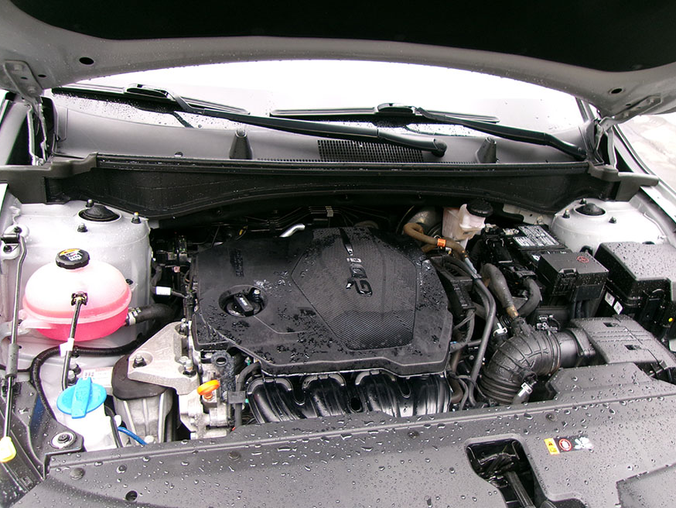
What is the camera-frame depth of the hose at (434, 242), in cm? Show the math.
Edges: (403, 228), (464, 256)
True size across the line of sight ≈ 15.8 cm
Apparent size = √((464 − 403)² + (256 − 228)²) = 67 px
Focal length ≈ 600 px
Depth = focal length × true size / apparent size = 600 × 15.8 / 67 = 141.5 cm
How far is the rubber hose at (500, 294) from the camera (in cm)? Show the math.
Edges: (483, 264), (519, 316)
True size across the line of sight ≈ 13.3 cm
Apparent size = √((519 − 483)² + (316 − 264)²) = 63 px
Depth = focal length × true size / apparent size = 600 × 13.3 / 63 = 126.7 cm
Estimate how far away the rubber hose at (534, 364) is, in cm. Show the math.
Edges: (479, 391), (584, 332)
True size across the line of sight ≈ 23.8 cm
Apparent size = √((584 − 479)² + (391 − 332)²) = 120 px
Depth = focal length × true size / apparent size = 600 × 23.8 / 120 = 119.0 cm
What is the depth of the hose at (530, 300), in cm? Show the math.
Edges: (530, 277), (524, 317)
True size across the line of sight ≈ 8.9 cm
Apparent size = √((530 − 524)² + (317 − 277)²) = 40 px
Depth = focal length × true size / apparent size = 600 × 8.9 / 40 = 133.5 cm
